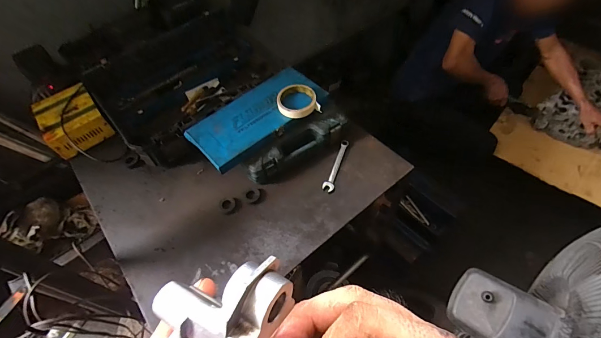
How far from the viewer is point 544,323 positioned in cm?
48.0

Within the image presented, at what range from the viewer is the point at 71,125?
2.598 feet

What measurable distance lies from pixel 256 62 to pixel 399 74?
1030 mm

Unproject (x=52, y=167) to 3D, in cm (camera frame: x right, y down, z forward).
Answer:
(-93.3, -0.5, 118.1)

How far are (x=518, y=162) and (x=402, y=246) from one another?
69.6 centimetres

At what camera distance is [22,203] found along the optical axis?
111.5 centimetres

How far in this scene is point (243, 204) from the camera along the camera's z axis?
699 mm

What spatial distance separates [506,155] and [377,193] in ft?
3.557

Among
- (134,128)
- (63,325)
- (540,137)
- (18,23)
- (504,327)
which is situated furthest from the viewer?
(540,137)

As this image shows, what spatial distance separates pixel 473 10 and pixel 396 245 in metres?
0.916

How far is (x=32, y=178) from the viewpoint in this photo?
1129 mm

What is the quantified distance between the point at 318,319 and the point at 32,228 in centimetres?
132.2

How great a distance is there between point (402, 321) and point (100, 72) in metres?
0.915

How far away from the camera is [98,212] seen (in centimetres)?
73.4

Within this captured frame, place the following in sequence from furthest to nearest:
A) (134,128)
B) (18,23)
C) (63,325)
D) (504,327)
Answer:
(18,23), (134,128), (63,325), (504,327)

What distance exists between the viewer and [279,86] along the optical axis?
78.9 cm

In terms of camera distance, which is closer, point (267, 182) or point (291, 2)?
point (267, 182)

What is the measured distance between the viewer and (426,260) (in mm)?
1225

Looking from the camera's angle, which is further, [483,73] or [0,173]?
[483,73]

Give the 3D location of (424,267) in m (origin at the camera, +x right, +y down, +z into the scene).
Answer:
(0.481, 0.383, 1.219)

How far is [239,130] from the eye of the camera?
27.94 inches

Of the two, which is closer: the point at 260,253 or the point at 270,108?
the point at 260,253

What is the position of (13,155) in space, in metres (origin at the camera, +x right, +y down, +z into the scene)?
(-0.910, -0.044, 0.996)
